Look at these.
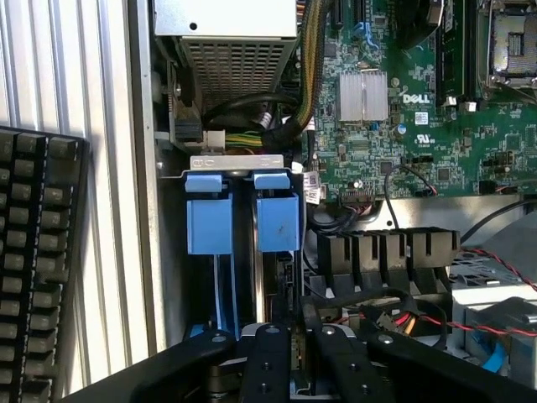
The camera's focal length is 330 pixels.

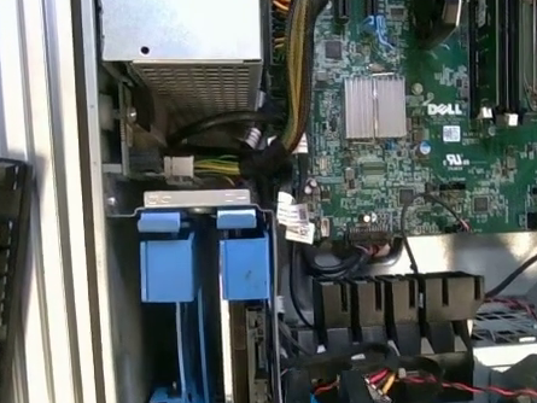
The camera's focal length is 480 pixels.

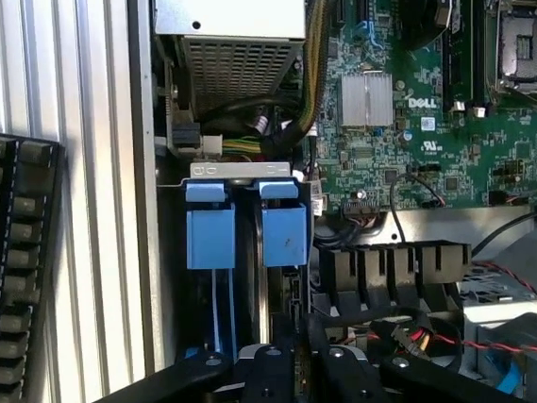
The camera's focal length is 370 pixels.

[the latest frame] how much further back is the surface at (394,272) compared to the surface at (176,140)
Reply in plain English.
By about 2.7 inches.
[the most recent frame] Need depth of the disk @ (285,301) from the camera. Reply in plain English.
Roughly 7.0 inches.
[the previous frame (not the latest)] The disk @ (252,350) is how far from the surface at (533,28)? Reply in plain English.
I'd say 12.5 inches.
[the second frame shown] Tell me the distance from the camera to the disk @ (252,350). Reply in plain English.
8.3 inches.
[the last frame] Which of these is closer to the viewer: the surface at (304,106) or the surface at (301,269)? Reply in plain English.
Pretty sure it's the surface at (301,269).
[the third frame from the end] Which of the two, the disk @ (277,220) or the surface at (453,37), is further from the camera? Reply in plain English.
the surface at (453,37)
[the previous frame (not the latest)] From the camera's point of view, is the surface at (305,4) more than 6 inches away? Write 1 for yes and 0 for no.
1
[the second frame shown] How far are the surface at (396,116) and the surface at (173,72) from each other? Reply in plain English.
About 7.2 inches.
